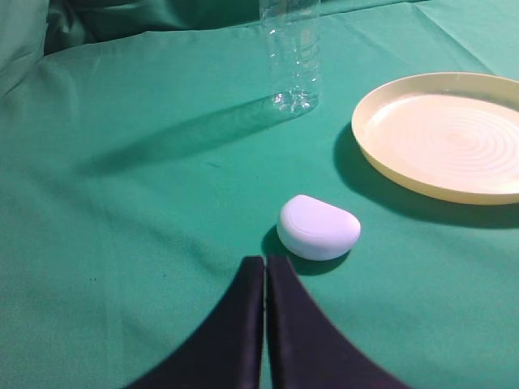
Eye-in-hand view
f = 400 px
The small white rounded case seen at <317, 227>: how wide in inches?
2.2

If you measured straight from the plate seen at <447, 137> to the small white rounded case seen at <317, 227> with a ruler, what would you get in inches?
6.8

